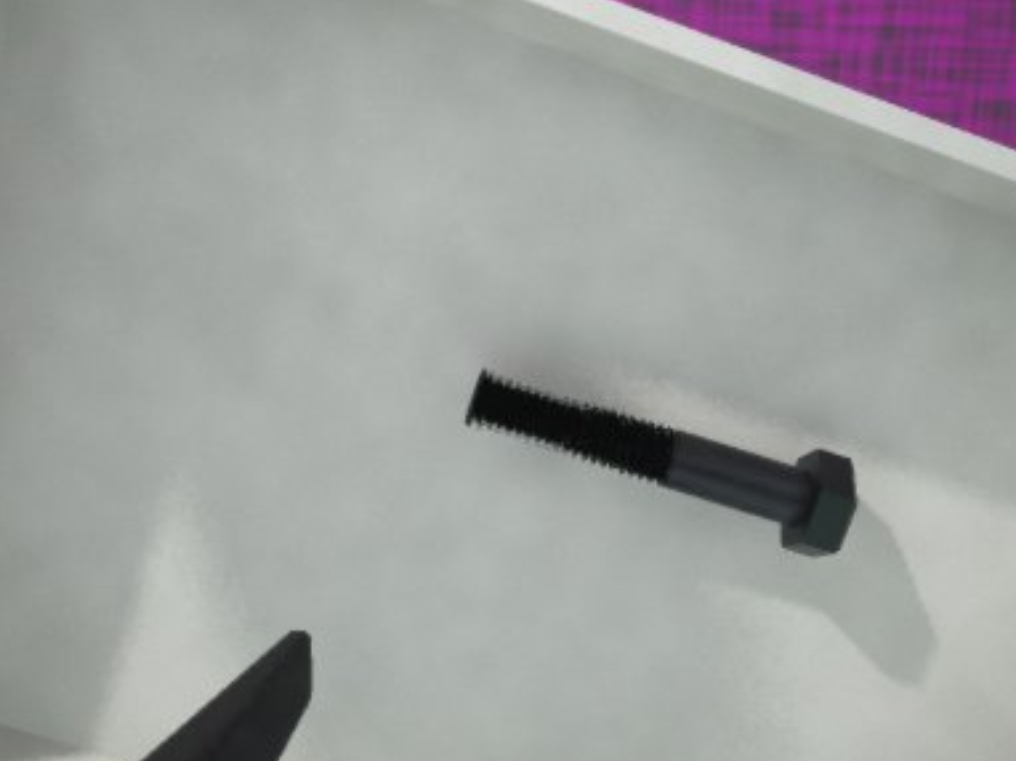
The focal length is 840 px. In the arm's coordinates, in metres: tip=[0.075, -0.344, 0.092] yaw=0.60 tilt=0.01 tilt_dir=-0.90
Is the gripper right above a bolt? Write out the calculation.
Bolt: pixel (684, 461)
Going straight down, the gripper lands at: (696, 497)
Gap right in the image ≈ -0.003 m
Gap up in the image ≈ 0.008 m
Image right, in the arm's axes = (cos(yaw), sin(yaw)) = (cos(0.60), sin(0.60)) = (0.825, 0.565)
Image up, in the arm's axes = (-sin(yaw), cos(yaw)) = (-0.565, 0.825)
Move = gap right × image right + gap up × image up = -0.003 × (0.825, 0.565) + 0.008 × (-0.565, 0.825) = (-0.007, 0.005) m
Goal = tip + move = (0.075, -0.344) + (-0.007, 0.005) = (0.068, -0.339) m
Distance to move = √((-0.007)² + 0.005²) = 0.009 m
Lined up (within 0.02 m)? 0.009 < 0.02, so yes
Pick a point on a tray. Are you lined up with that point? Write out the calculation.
Tray: pixel (522, 645)
Going straight down, the gripper lands at: (696, 497)
Gap right in the image ≈ -0.035 m
Gap up in the image ≈ -0.039 m
Image right, in the arm's axes = (cos(yaw), sin(yaw)) = (cos(0.60), sin(0.60)) = (0.825, 0.565)
Image up, in the arm's axes = (-sin(yaw), cos(yaw)) = (-0.565, 0.825)
Move = gap right × image right + gap up × image up = -0.035 × (0.825, 0.565) + (-0.039) × (-0.565, 0.825) = (-0.007, -0.052) m
Goal = tip + move = (0.075, -0.344) + (-0.007, -0.052) = (0.068, -0.396) m
Distance to move = √((-0.007)² + (-0.052)²) = 0.052 m
Lined up (within 0.02 m)? 0.052 ≥ 0.02, so no
